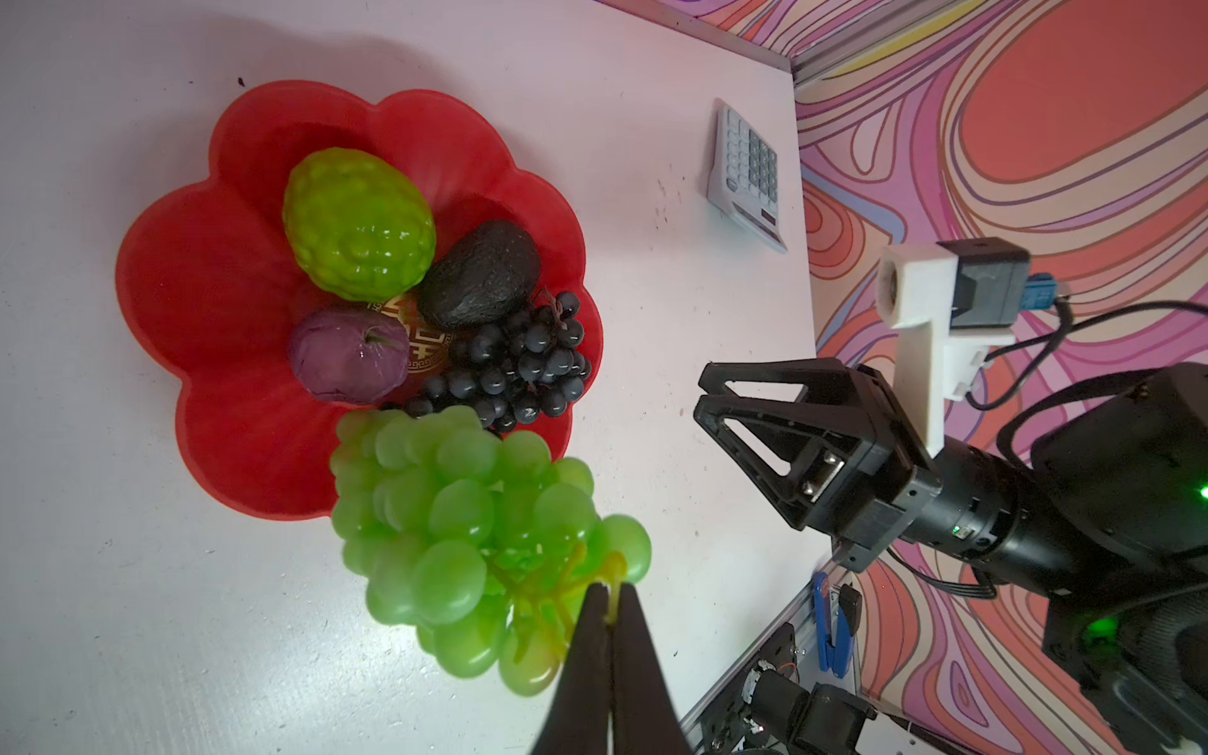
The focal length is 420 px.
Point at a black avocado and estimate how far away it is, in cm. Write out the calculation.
Location: (480, 284)
Endpoints: (426, 320), (533, 241)
Apparent span = sqrt((533 - 426)^2 + (320 - 241)^2) = 133 px
Physical span: about 8.6 cm
Depth = focal length * physical span / apparent span = 420 * 8.6 / 133 = 27.2 cm
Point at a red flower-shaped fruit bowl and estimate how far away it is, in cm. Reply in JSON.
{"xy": [216, 292], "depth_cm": 21.3}
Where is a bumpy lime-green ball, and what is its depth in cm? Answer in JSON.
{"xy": [354, 213], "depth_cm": 21.2}
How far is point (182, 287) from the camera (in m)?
0.197
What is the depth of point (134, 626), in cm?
21.5
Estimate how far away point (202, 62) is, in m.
0.226
